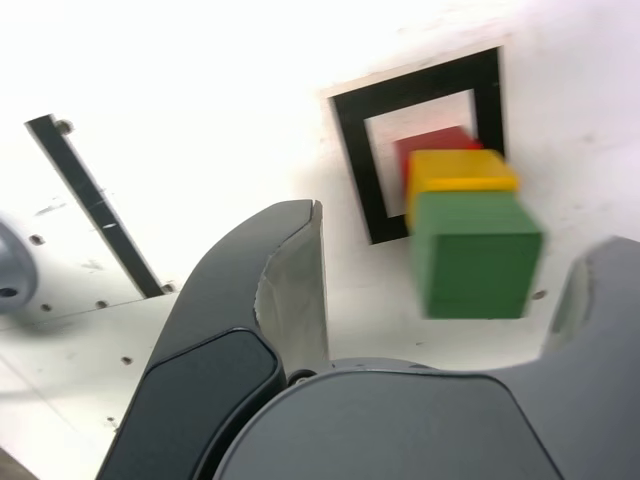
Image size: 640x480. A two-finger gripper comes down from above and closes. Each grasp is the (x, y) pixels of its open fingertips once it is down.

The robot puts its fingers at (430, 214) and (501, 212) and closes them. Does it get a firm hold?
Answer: No

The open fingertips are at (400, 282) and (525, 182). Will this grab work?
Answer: Yes

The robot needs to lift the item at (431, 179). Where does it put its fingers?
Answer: [[381, 246], [545, 226]]

